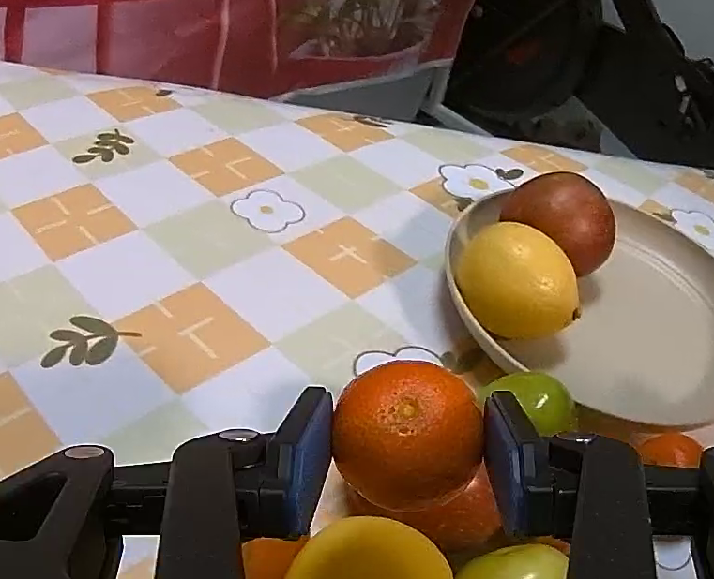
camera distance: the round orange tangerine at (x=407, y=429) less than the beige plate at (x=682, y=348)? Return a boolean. true
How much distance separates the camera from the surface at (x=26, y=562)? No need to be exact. 7 centimetres
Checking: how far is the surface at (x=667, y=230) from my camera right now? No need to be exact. 43 centimetres
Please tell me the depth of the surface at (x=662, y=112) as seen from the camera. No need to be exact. 124 centimetres
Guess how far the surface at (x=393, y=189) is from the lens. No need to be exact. 46 centimetres
